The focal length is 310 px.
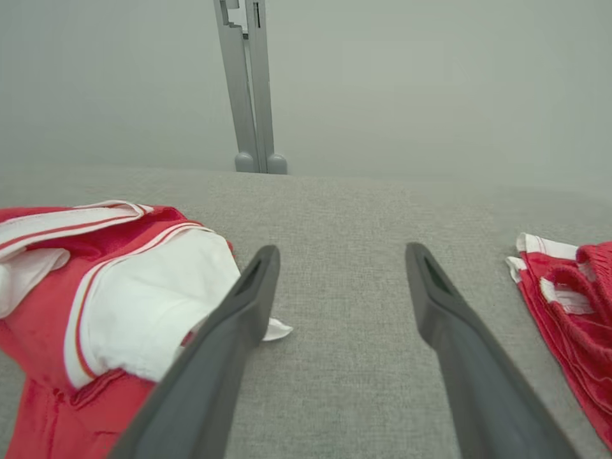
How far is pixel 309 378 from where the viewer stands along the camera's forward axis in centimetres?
18.7

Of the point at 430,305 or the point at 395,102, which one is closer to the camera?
the point at 430,305

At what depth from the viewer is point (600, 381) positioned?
0.556ft

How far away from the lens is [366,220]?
300mm

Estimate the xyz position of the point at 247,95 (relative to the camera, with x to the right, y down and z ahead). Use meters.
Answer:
(-0.106, -0.246, 0.584)

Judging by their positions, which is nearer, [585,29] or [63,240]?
[63,240]

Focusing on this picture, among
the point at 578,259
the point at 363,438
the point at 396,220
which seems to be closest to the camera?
the point at 363,438

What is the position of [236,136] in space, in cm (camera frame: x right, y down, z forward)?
(-13.7, -18.6, 64.0)

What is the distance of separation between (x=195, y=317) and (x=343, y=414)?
99mm

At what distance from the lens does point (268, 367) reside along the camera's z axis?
0.192 meters

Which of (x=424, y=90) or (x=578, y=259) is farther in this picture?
(x=424, y=90)

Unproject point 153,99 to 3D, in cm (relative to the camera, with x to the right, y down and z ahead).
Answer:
(-28.3, -24.3, 60.2)

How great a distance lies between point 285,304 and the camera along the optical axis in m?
0.225

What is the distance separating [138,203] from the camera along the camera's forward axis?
315 mm

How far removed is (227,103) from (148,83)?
0.469 feet

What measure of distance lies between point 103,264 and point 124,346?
0.064 metres

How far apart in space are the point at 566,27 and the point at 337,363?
62.5 cm

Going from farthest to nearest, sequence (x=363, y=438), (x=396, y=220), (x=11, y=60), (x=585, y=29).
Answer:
(x=11, y=60), (x=585, y=29), (x=396, y=220), (x=363, y=438)

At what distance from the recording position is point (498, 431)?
0.054 m

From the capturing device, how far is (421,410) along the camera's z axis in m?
0.174

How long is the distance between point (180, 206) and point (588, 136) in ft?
2.419

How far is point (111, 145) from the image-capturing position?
2.218 feet

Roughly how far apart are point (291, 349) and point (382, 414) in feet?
0.212
